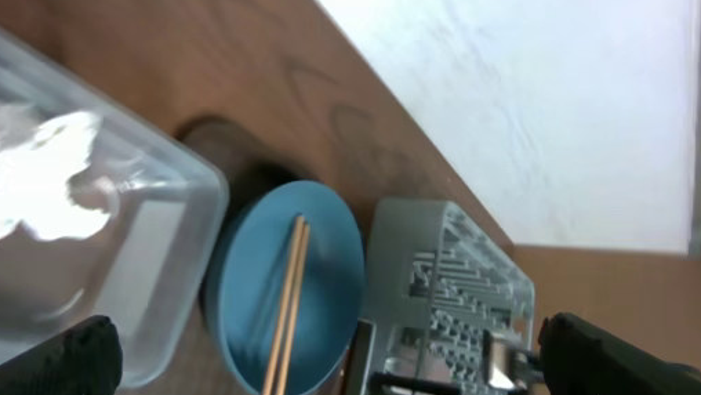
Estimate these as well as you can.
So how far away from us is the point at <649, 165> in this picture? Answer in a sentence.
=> The depth of the point at <649, 165> is 0.703 meters.
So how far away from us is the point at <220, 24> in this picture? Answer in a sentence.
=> The depth of the point at <220, 24> is 0.404 meters.
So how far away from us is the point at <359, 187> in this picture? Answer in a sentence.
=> The depth of the point at <359, 187> is 0.595 meters.
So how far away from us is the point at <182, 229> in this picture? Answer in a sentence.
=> The depth of the point at <182, 229> is 0.292 meters.
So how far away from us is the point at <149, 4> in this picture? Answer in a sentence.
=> The depth of the point at <149, 4> is 0.346 meters.
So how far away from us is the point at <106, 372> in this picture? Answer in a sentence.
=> The depth of the point at <106, 372> is 0.090 meters.
